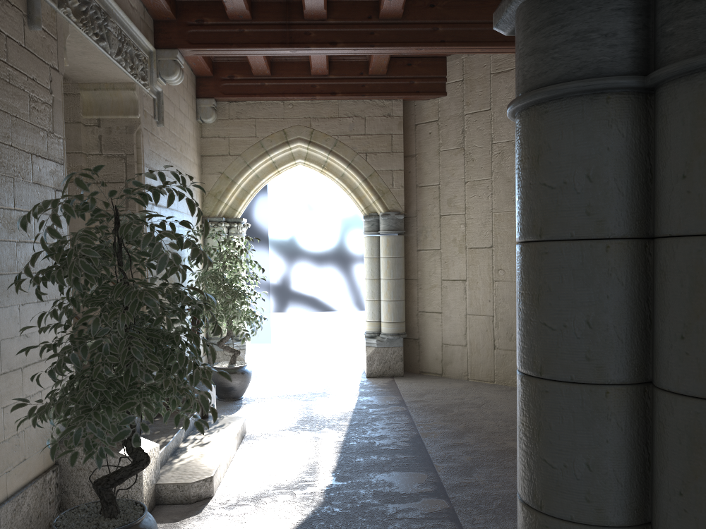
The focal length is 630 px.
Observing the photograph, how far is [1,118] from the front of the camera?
2.64 metres

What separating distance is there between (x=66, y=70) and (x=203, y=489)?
283 centimetres

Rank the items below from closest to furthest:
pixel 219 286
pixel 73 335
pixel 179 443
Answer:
pixel 73 335 < pixel 179 443 < pixel 219 286

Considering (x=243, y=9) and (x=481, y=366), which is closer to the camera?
(x=243, y=9)

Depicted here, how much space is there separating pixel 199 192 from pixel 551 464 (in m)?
5.86

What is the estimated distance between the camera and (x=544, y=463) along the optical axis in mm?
1042

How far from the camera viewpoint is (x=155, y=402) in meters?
2.37

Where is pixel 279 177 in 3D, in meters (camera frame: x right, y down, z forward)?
(-0.98, -1.17, 8.48)

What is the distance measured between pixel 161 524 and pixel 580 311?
264 centimetres

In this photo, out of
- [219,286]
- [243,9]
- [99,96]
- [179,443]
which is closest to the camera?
[179,443]

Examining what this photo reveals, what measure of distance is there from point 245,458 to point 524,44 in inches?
136

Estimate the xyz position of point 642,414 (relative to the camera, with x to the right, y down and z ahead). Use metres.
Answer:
(0.47, 0.24, 0.99)

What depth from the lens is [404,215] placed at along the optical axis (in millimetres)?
6630

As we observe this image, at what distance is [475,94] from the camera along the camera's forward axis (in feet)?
20.7

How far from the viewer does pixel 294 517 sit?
3028mm

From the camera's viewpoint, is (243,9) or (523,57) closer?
(523,57)

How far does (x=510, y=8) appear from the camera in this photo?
113cm

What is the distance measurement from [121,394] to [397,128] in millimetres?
4994

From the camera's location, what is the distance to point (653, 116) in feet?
3.27

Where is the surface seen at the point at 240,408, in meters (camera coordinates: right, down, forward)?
(-0.98, 1.24, 5.37)

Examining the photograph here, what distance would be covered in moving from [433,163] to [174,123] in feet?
8.72

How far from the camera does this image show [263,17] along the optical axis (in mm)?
4990

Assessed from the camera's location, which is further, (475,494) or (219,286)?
(219,286)
